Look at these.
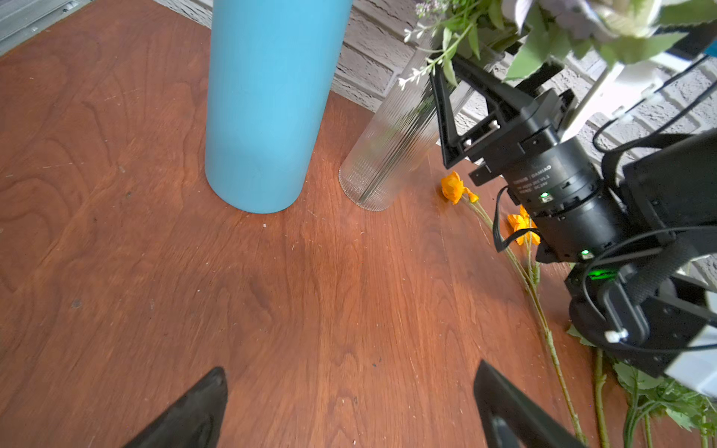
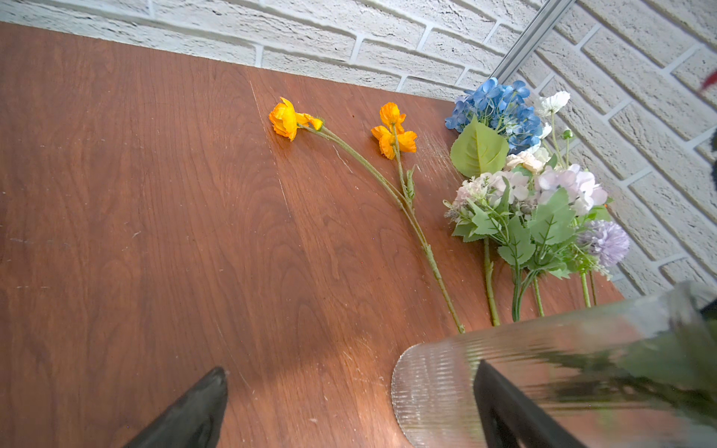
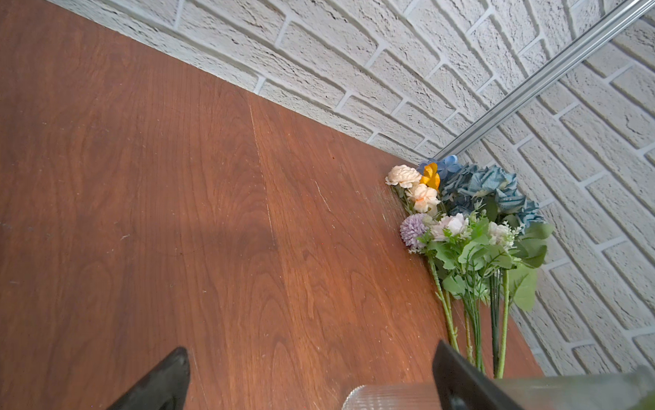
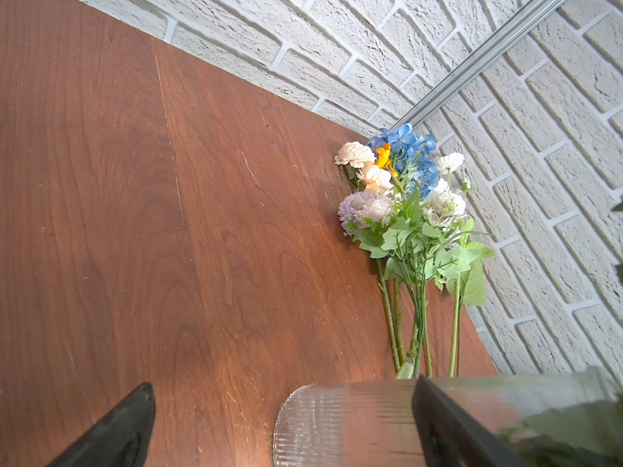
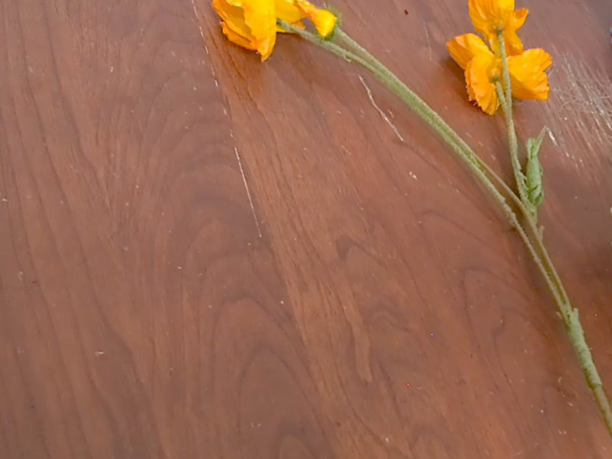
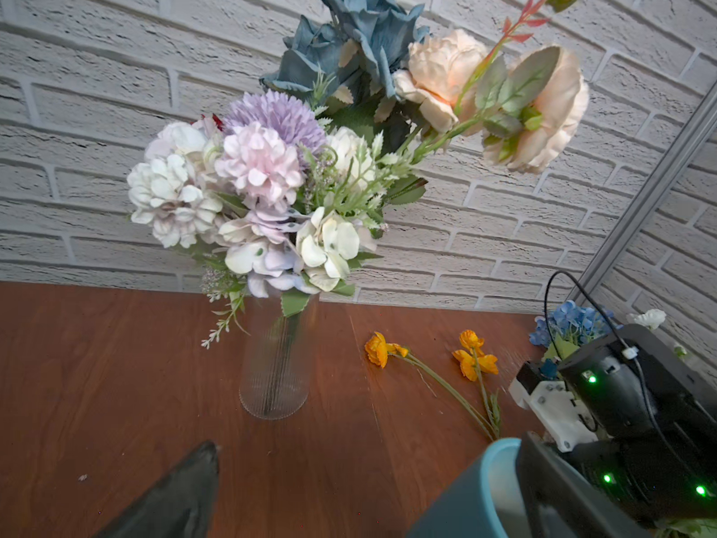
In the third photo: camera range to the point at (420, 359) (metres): 0.324
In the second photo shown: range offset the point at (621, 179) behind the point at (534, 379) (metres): 0.368
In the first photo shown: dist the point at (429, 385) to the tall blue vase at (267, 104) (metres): 0.281
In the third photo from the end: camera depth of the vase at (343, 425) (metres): 0.184
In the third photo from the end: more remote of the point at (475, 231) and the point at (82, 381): point at (475, 231)
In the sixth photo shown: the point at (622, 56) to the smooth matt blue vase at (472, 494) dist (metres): 0.669
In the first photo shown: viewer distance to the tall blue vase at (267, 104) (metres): 0.179
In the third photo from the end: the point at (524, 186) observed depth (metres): 0.589
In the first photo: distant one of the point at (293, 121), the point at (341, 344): point at (341, 344)
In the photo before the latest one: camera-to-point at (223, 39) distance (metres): 0.345
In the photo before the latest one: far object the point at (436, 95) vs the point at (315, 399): point at (436, 95)
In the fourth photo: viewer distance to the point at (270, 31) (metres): 0.412
